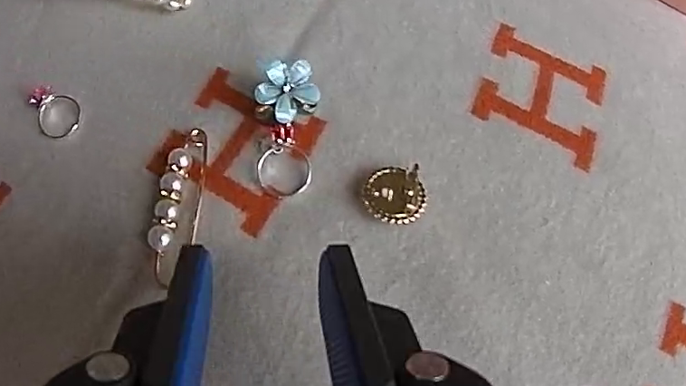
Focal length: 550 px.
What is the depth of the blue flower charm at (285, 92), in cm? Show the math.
Actual span ≈ 2.1 cm
Opposite edges: (254, 92), (319, 92)
Span in the image = 319 − 254 = 65 px
Distance = focal length × actual span ÷ span in the image = 550 × 2.1 ÷ 65 = 17.8 cm
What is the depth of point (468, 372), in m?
0.075
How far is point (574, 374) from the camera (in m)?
0.126
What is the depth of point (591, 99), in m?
0.172
